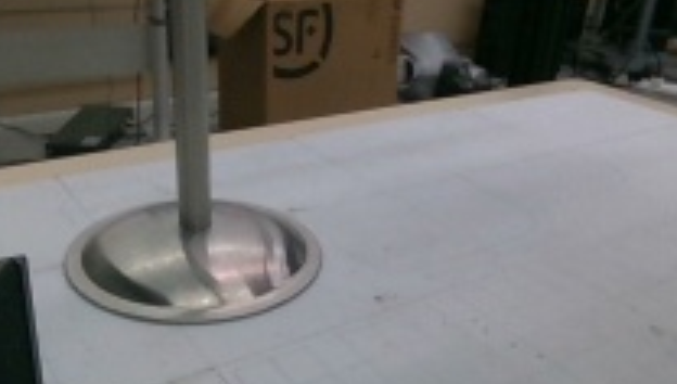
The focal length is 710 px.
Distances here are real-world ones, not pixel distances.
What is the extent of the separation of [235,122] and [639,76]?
236.4cm

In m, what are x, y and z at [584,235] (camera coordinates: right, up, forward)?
(0.164, -0.030, 0.481)

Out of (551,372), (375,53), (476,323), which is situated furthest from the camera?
(375,53)

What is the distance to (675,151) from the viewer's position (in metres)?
0.666

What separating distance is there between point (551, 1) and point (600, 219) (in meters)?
1.391

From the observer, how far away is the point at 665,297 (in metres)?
0.411

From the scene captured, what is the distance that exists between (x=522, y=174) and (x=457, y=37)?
3214 millimetres

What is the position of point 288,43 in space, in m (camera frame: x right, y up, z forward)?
(-0.147, 0.418, 2.044)

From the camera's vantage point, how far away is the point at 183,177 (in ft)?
1.297

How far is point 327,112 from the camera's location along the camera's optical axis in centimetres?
221.8

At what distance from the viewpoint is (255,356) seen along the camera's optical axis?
0.334 metres

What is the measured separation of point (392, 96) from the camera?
7.695 feet

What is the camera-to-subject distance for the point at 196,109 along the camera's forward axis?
381 millimetres

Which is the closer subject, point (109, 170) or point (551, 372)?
point (551, 372)

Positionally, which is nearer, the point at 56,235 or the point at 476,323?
the point at 476,323

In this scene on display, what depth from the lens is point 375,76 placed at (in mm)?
2276

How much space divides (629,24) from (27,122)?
3.031 m

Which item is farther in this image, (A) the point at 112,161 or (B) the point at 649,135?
(B) the point at 649,135

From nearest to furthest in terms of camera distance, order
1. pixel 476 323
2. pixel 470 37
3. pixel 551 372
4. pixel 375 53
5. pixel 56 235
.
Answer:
pixel 551 372
pixel 476 323
pixel 56 235
pixel 375 53
pixel 470 37

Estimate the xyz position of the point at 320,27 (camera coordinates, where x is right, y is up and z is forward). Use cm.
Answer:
(-5.5, 47.3, 209.2)

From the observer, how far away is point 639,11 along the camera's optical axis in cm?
369.5

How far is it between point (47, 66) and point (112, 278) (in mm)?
1853

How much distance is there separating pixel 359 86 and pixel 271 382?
6.511 feet
